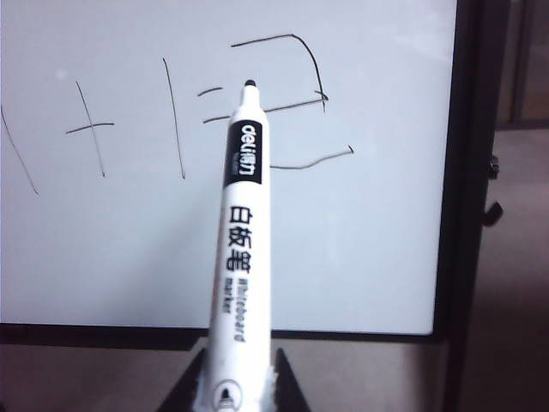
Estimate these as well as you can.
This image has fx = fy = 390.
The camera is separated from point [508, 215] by 191.8 centimetres.
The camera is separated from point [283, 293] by 49.7 centimetres.
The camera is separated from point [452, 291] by 44.6 centimetres.
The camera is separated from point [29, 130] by 44.0 centimetres.
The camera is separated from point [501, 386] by 116.3 centimetres.
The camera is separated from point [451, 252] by 42.9 centimetres.
